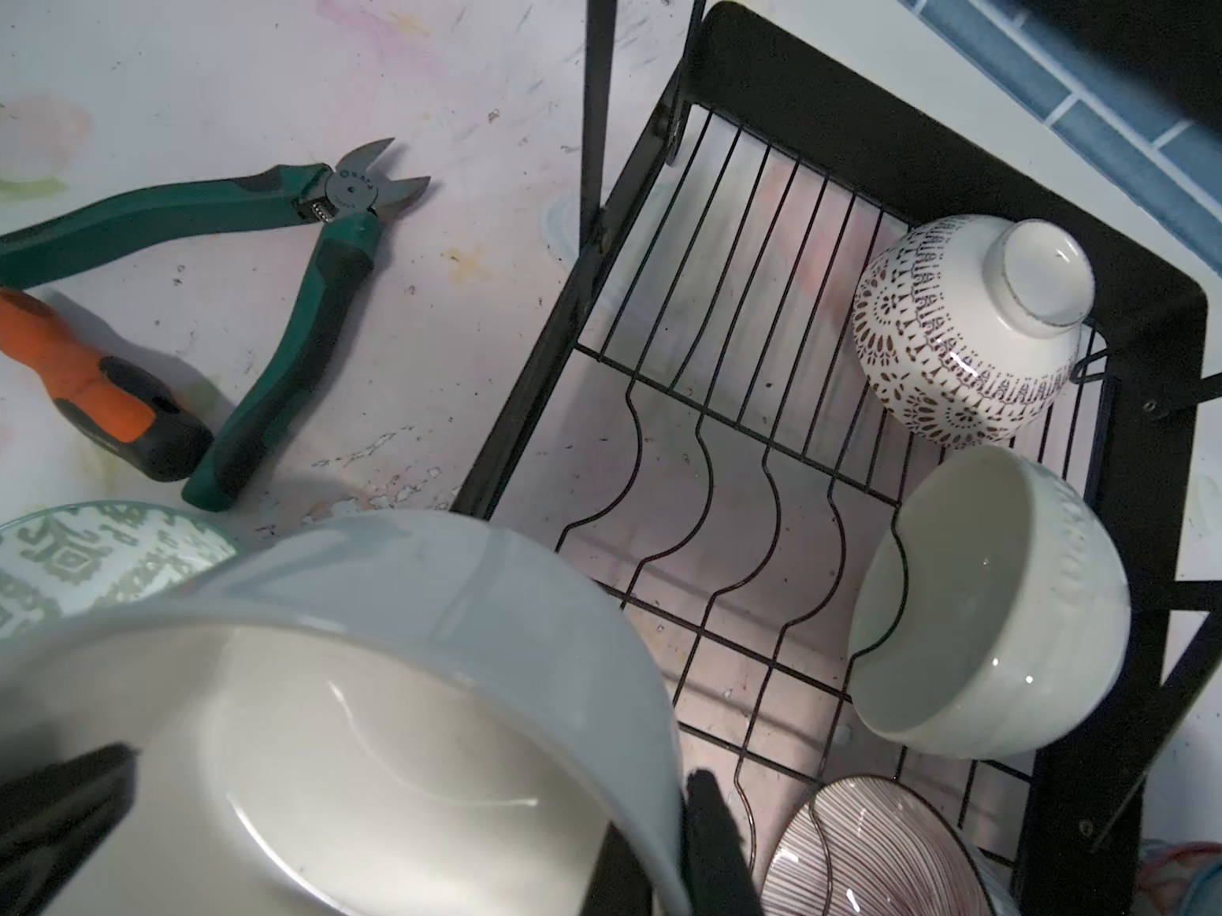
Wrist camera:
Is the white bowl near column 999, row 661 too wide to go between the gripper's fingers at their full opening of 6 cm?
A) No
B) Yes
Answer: B
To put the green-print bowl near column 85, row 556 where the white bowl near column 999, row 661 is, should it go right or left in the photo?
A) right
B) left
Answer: A
